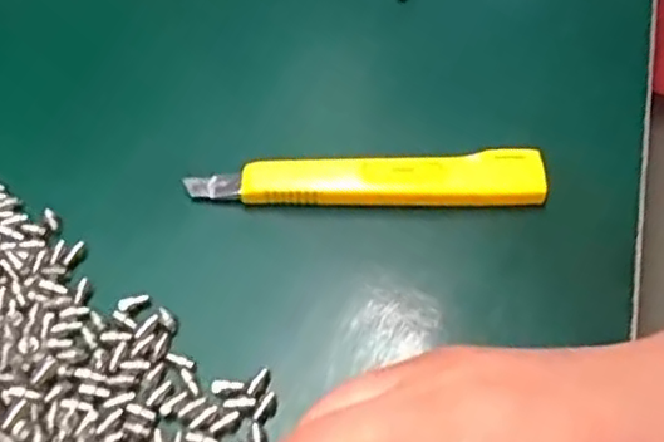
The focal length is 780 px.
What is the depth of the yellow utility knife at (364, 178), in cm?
29.4
